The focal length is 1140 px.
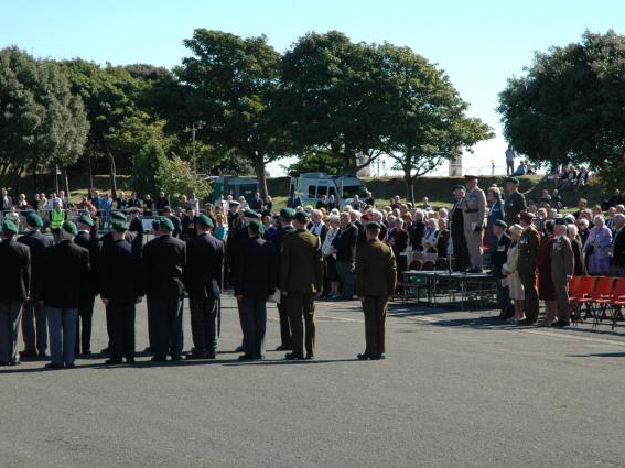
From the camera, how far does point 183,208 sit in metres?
39.0

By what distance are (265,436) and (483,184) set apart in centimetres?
6411

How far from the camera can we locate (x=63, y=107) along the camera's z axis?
7428 cm

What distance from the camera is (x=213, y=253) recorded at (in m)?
16.0

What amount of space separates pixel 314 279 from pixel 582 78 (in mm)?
39067

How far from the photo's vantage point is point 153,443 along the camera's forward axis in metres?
10.1

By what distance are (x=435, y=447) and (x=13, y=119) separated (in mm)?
63787

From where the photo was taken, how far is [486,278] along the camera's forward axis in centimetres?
2318

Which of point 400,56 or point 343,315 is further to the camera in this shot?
point 400,56

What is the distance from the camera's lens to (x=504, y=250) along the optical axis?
72.4 ft

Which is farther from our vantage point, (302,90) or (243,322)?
(302,90)

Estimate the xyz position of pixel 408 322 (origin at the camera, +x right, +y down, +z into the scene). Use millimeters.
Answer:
(1828, 1681, 21754)

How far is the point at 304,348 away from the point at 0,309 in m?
4.38

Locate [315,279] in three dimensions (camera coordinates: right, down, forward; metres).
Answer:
(0.05, 0.63, 15.94)

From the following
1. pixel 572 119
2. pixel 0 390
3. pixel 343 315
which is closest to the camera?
pixel 0 390

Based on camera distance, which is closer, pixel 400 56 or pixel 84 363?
pixel 84 363

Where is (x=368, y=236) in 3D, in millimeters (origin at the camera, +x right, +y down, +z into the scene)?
(796, 31, 16150)

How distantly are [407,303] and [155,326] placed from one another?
1071cm

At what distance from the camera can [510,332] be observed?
19.9m

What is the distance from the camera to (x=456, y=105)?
75.4m

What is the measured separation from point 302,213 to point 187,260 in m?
1.74

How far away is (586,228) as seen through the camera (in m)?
24.6

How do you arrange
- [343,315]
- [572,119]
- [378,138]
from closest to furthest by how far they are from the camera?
[343,315] < [572,119] < [378,138]
